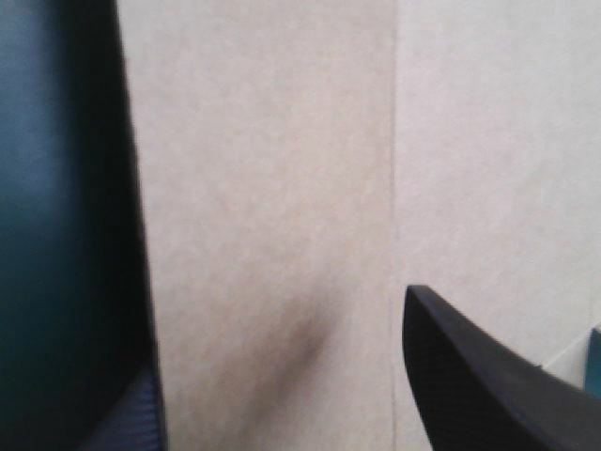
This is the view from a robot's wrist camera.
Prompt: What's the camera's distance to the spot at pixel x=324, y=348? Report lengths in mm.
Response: about 116 mm

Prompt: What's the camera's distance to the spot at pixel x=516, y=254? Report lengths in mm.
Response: about 214 mm

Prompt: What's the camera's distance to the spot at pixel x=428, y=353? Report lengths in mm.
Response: about 100 mm

